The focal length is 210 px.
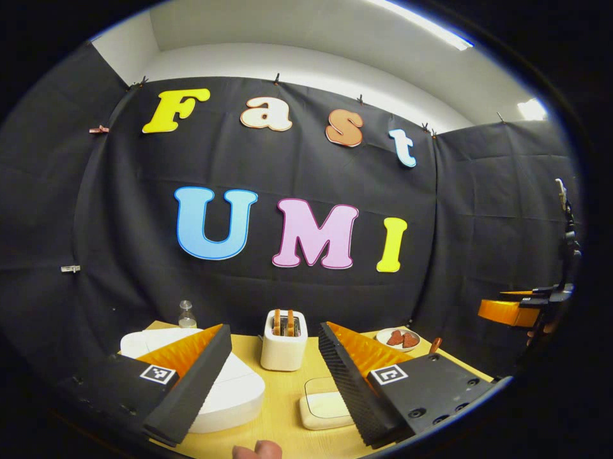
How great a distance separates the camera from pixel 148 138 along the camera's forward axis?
2.002ft

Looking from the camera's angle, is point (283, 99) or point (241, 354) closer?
point (241, 354)

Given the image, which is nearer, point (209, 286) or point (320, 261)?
point (209, 286)

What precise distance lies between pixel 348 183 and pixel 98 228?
1.148 m

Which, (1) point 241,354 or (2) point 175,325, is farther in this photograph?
(2) point 175,325

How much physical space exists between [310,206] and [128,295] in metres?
0.892

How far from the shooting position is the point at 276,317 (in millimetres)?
537

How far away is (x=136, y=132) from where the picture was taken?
23.01 inches

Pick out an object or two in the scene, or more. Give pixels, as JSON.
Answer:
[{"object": "rice cooker", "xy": [240, 396]}]

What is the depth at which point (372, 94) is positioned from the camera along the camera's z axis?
0.990 metres

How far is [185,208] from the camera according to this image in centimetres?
67.5

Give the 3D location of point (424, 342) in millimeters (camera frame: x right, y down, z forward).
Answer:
(578, 571, 689)

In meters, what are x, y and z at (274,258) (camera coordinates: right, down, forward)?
(-0.122, 0.129, 0.782)

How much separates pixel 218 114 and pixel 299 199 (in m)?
0.583

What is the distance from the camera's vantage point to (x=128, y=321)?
0.540 m

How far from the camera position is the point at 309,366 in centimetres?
52.3

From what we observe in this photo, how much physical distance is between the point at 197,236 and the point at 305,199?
0.460m

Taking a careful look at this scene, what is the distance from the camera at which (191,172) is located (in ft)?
2.248
